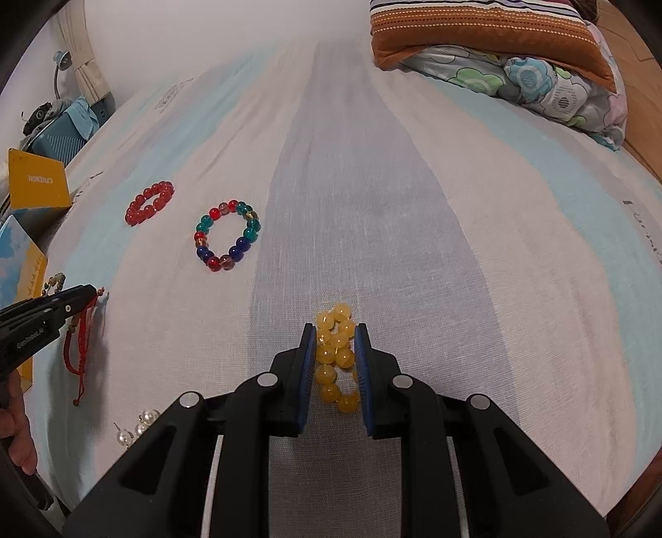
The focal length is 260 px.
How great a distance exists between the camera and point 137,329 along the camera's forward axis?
0.459 feet

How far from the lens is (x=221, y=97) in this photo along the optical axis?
0.475 m

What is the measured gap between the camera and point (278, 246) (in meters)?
0.173

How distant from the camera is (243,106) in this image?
1.320 feet

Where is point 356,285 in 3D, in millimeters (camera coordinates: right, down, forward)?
(11, 9, 152)

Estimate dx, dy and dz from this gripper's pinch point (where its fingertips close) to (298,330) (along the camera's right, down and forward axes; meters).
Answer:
(-0.023, -0.003, 0.009)

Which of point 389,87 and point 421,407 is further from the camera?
point 389,87

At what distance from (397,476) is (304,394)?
0.073 m

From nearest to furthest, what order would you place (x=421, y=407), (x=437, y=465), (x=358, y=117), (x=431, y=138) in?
(x=437, y=465) < (x=421, y=407) < (x=431, y=138) < (x=358, y=117)

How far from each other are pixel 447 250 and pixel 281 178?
0.513 ft

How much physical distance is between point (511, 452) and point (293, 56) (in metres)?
0.985

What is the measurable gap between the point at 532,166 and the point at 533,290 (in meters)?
0.201

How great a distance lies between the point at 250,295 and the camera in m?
0.153

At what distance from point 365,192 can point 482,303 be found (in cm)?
12.5

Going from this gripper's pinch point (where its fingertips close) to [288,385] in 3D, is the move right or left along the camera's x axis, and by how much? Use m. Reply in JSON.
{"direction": "left", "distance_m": 0.018}

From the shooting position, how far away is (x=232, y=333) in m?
0.138

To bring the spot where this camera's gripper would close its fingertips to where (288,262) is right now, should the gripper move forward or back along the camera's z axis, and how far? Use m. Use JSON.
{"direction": "forward", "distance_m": 0.036}

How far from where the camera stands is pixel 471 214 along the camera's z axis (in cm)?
18.2

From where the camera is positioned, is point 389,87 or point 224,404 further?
point 389,87

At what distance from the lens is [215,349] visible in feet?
0.435

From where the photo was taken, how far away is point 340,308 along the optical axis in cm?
14.1

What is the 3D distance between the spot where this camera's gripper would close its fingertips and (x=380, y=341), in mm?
22

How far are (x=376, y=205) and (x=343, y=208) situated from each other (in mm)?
26

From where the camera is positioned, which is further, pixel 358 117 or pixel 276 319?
pixel 358 117

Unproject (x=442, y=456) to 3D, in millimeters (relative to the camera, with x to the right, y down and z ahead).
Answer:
(25, 45, 46)

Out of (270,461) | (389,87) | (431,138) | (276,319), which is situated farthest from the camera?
(389,87)

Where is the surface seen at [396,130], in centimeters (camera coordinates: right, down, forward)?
(7.2, -17.1, 27.6)
